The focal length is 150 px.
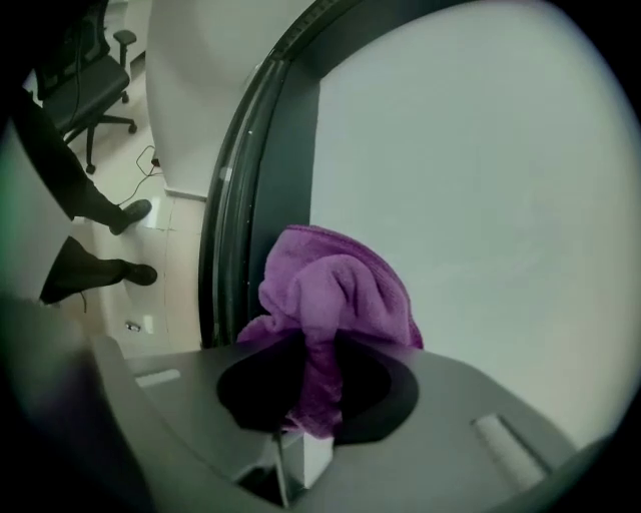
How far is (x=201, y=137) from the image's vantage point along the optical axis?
1.127 ft
